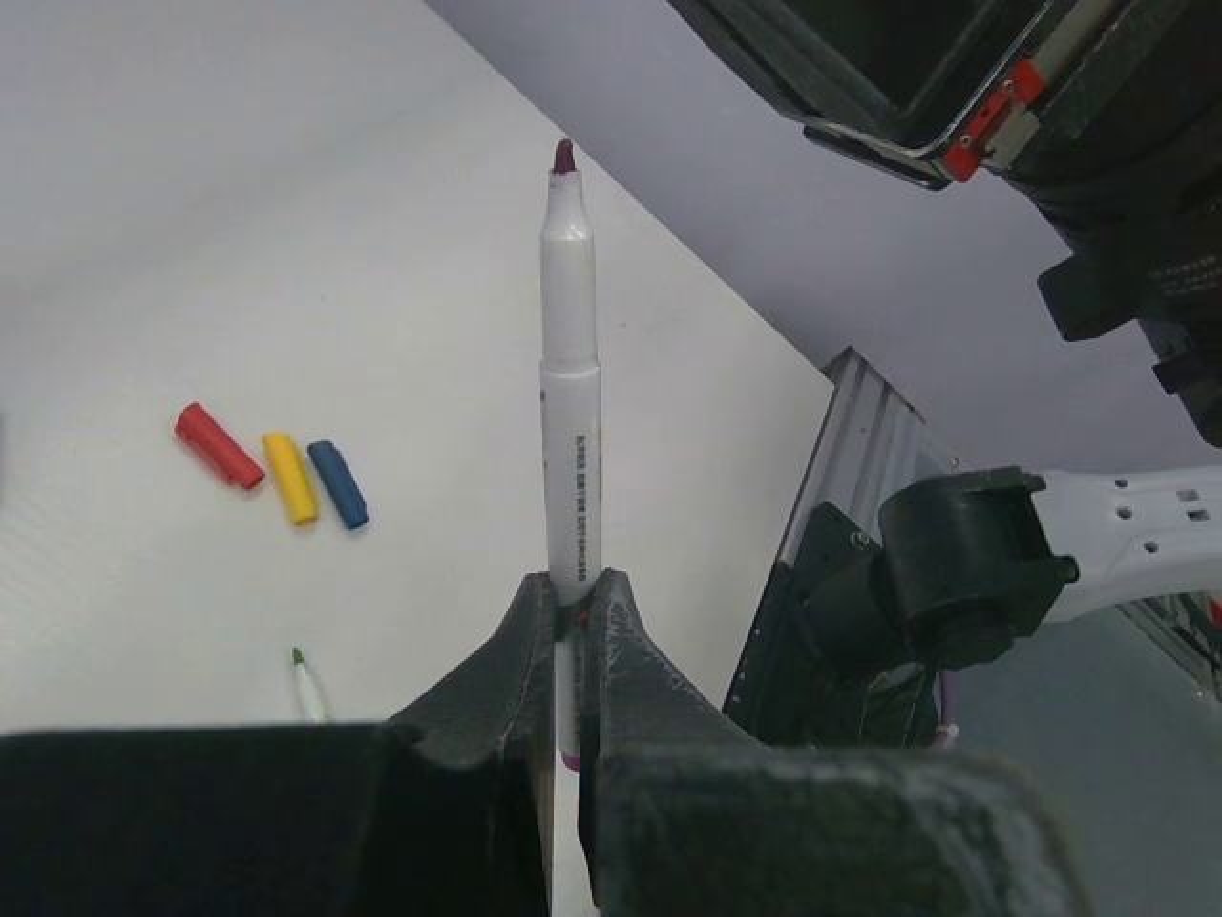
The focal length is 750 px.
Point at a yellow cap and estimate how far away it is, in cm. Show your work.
Pixel: (291, 476)
Edge pixels: (276, 433), (308, 523)
Apparent span = √((308 - 276)² + (523 - 433)²) = 96 px
Actual span ≈ 4.3 cm
Distance from the camera = focal length · actual span / apparent span = 750 · 4.3 / 96 = 33.6 cm
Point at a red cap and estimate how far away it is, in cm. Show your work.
Pixel: (220, 444)
Edge pixels: (180, 413), (255, 487)
Apparent span = √((255 - 180)² + (487 - 413)²) = 105 px
Actual span ≈ 4.2 cm
Distance from the camera = focal length · actual span / apparent span = 750 · 4.2 / 105 = 30.0 cm
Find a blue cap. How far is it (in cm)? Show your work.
Pixel: (338, 484)
Edge pixels: (318, 442), (360, 525)
Apparent span = √((360 - 318)² + (525 - 442)²) = 93 px
Actual span ≈ 4.3 cm
Distance from the camera = focal length · actual span / apparent span = 750 · 4.3 / 93 = 34.7 cm
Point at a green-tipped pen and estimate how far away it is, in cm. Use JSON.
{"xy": [306, 677], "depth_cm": 28.3}
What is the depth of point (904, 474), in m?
0.610
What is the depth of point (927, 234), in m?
0.576
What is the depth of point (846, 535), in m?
0.524
